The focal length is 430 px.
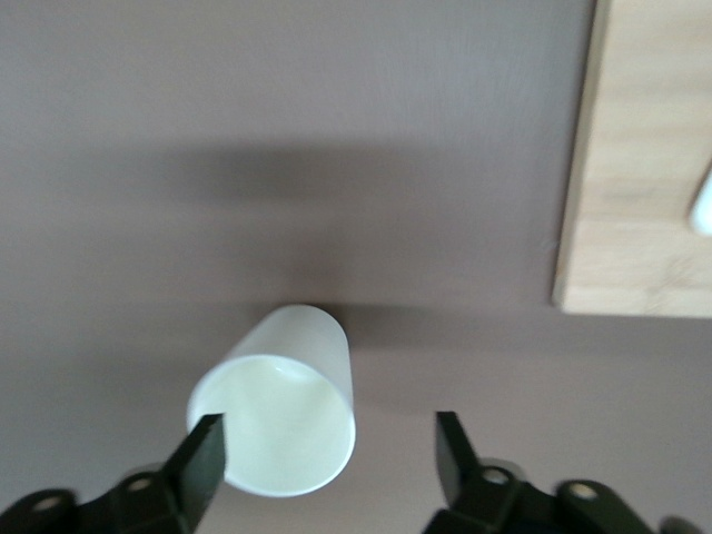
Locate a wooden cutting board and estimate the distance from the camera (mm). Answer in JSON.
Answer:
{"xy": [644, 168], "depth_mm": 216}

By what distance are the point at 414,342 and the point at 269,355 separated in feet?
0.358

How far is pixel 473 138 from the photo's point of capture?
0.226 metres

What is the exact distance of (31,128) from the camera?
236 millimetres

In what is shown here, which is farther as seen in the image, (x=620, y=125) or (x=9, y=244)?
(x=9, y=244)

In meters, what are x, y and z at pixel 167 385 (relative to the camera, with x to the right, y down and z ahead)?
(-0.127, 0.077, 0.284)

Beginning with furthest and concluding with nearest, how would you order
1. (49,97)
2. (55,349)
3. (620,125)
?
(55,349), (49,97), (620,125)

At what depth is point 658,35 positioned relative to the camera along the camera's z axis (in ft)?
0.649

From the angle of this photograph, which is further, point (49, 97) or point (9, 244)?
point (9, 244)

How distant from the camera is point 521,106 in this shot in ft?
0.722

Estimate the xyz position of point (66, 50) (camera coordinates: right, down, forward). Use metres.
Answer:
(-0.153, -0.114, 0.223)

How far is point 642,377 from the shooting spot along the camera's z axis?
0.866ft

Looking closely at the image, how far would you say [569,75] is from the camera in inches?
8.43

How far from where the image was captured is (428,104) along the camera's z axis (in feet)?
0.729

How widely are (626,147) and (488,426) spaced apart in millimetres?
184

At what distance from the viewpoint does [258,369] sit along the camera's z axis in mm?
258

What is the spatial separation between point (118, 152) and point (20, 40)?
7.0 cm

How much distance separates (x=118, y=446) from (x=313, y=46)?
0.293 metres
